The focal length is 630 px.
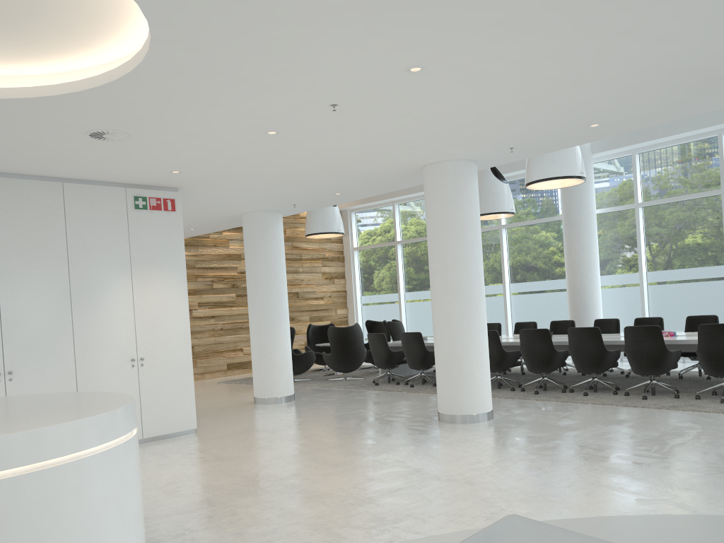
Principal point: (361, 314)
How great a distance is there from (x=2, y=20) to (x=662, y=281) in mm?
12046

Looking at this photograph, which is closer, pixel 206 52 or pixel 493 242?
pixel 206 52

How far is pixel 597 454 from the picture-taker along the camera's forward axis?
5.55 meters

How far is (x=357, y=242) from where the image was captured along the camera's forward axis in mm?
18069

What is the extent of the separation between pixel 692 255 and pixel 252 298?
8.45 m

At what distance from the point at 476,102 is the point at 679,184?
8730 millimetres

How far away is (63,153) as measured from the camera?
600cm

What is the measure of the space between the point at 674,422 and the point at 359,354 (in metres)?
6.75

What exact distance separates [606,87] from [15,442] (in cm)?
489

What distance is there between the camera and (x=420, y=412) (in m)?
8.35

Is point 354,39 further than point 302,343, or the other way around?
point 302,343

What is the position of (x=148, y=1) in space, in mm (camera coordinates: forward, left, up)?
(3271, 1116, 1637)

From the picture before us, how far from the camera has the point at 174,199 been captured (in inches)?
309

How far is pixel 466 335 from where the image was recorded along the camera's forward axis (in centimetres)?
736

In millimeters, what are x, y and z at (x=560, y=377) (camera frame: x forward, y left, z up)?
(10901, -3448, -1082)

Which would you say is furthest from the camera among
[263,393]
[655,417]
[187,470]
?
[263,393]

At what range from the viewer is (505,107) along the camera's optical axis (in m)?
5.47

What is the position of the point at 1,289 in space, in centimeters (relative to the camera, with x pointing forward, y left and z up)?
(651, 374, 26)

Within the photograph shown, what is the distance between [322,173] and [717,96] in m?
4.18

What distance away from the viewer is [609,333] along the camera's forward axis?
1102cm

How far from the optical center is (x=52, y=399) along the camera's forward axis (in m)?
3.87

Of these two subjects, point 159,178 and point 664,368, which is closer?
point 159,178

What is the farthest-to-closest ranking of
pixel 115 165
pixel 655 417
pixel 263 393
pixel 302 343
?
1. pixel 302 343
2. pixel 263 393
3. pixel 655 417
4. pixel 115 165
